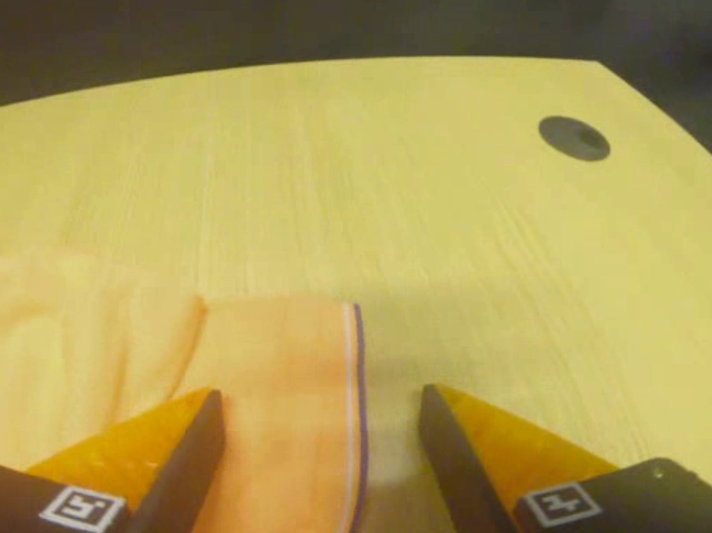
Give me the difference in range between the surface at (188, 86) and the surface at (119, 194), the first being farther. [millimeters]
71
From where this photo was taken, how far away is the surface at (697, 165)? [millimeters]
248
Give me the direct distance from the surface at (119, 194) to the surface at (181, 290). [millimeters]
81
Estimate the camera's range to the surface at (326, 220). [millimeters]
201
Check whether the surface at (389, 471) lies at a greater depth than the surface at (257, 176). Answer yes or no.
No.
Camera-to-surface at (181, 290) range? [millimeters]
172
